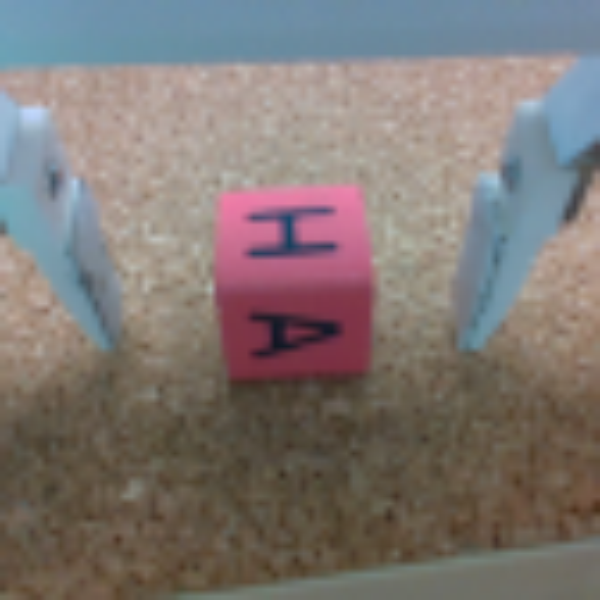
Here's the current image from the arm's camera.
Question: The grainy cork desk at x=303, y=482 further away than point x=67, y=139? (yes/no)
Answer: No

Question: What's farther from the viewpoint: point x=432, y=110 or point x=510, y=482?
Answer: point x=432, y=110

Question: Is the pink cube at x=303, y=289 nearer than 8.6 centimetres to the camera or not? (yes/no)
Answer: No

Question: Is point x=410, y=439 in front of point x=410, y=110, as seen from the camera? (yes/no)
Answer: Yes

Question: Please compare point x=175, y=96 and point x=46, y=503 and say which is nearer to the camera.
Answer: point x=46, y=503

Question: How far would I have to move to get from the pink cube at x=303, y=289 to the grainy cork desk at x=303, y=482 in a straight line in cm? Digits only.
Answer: 4.4

